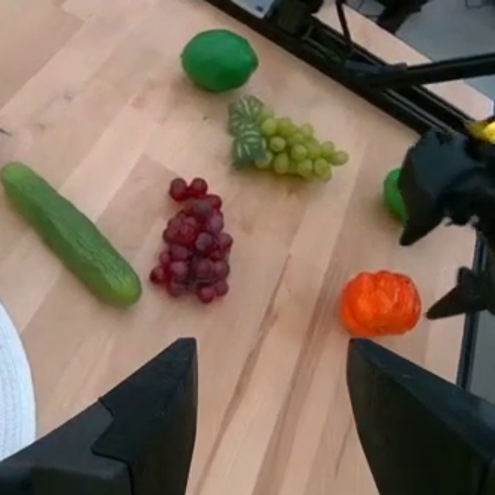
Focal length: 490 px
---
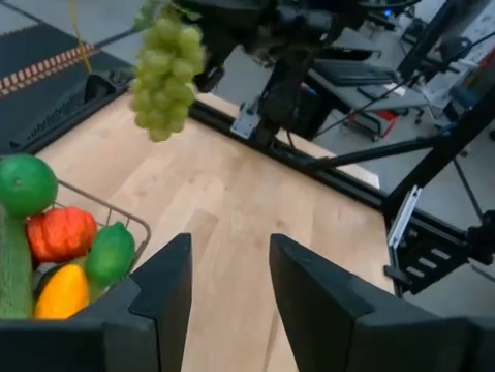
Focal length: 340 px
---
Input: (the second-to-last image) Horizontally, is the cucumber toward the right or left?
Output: Left
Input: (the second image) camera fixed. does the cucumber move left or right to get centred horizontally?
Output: Right
